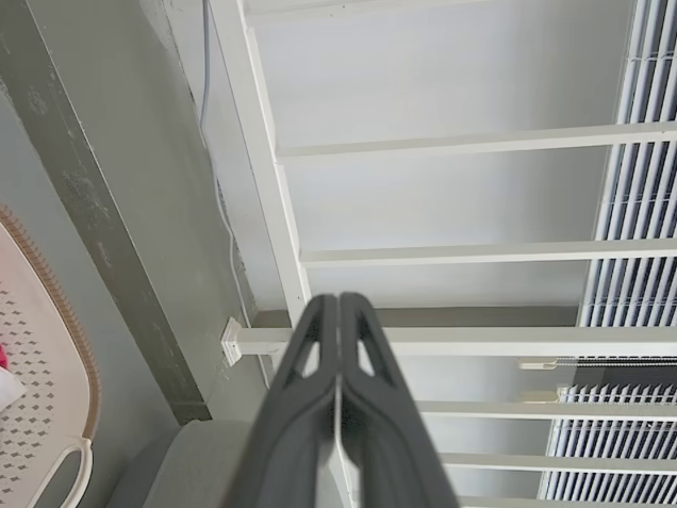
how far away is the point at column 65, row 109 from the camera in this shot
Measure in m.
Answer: Estimated at 0.61 m.
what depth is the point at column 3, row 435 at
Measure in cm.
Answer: It's 50 cm away.
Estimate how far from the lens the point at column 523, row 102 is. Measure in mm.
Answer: Roughly 945 mm.
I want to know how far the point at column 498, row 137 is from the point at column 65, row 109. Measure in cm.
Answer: About 55 cm apart.
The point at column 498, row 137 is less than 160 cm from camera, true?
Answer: yep
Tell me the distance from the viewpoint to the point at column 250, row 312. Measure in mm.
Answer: It's roughly 1167 mm from the lens.
